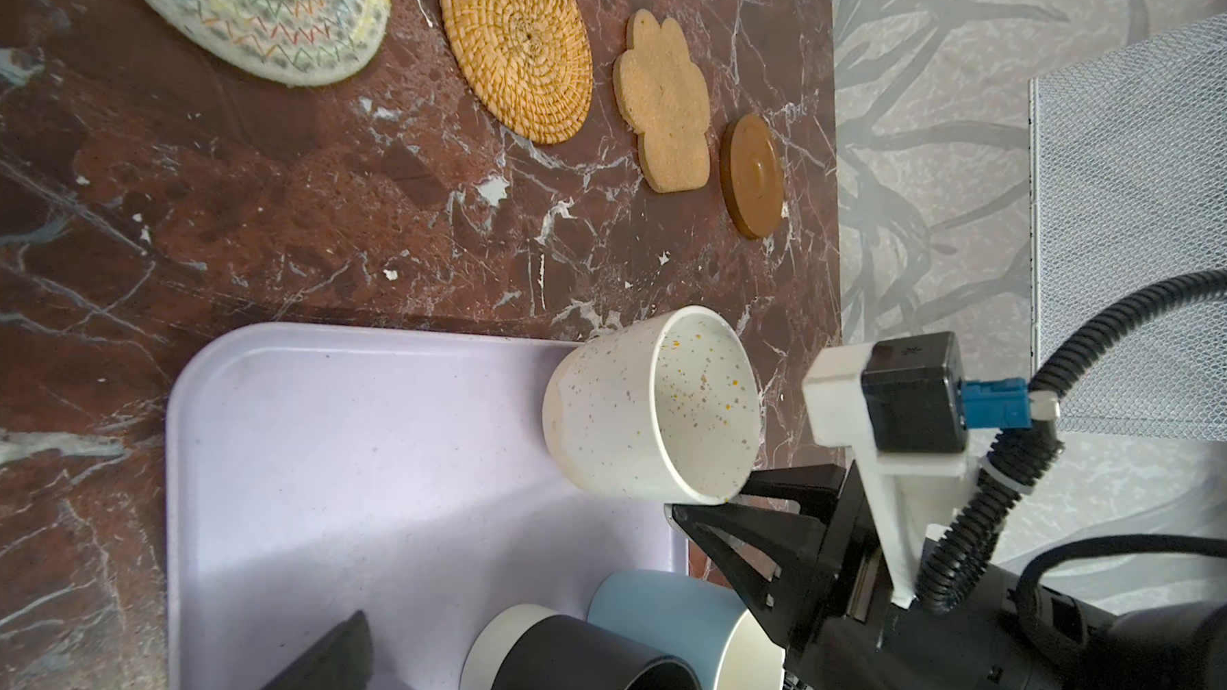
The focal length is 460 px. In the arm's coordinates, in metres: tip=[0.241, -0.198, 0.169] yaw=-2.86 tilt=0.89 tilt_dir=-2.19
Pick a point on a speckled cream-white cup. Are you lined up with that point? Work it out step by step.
Speckled cream-white cup: pixel (651, 397)
Spot straight below the gripper: (342, 515)
Error right in the picture ≈ 0.090 m
Error up in the picture ≈ 0.050 m
Picture right, in the arm's axes = (cos(yaw), sin(yaw)) = (cos(-2.86), sin(-2.86)) = (-0.961, -0.278)
Picture up, in the arm's axes = (-sin(yaw), cos(yaw)) = (0.278, -0.961)
Move = error right × picture right + error up × picture up = 0.090 × (-0.961, -0.278) + 0.050 × (0.278, -0.961) = (-0.073, -0.073) m
Target = tip + move = (0.241, -0.198) + (-0.073, -0.073) = (0.168, -0.271) m
Distance to move = √((-0.073)² + (-0.073)²) = 0.103 m
Lined up (within 0.02 m)? 0.103 ≥ 0.02, so no
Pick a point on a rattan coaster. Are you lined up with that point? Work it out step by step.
Rattan coaster: pixel (514, 27)
Spot straight below the gripper: (342, 515)
Error right in the picture ≈ 0.083 m
Error up in the picture ≈ 0.250 m
Picture right, in the arm's axes = (cos(yaw), sin(yaw)) = (cos(-2.86), sin(-2.86)) = (-0.961, -0.278)
Picture up, in the arm's axes = (-sin(yaw), cos(yaw)) = (0.278, -0.961)
Move = error right × picture right + error up × picture up = 0.083 × (-0.961, -0.278) + 0.250 × (0.278, -0.961) = (-0.010, -0.263) m
Target = tip + move = (0.241, -0.198) + (-0.010, -0.263) = (0.231, -0.461) m
Distance to move = √((-0.010)² + (-0.263)²) = 0.263 m
Lined up (within 0.02 m)? 0.263 ≥ 0.02, so no
